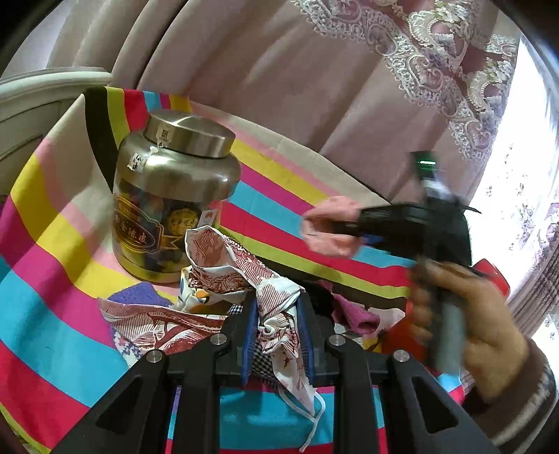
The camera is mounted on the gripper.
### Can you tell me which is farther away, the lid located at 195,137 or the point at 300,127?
the point at 300,127

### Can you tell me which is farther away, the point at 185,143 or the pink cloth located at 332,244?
the pink cloth located at 332,244

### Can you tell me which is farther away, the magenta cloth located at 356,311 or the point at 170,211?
the magenta cloth located at 356,311

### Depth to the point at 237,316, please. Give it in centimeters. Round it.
around 10 cm

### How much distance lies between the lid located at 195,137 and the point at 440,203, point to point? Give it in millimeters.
around 214 mm

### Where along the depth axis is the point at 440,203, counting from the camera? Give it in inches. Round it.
around 6 in

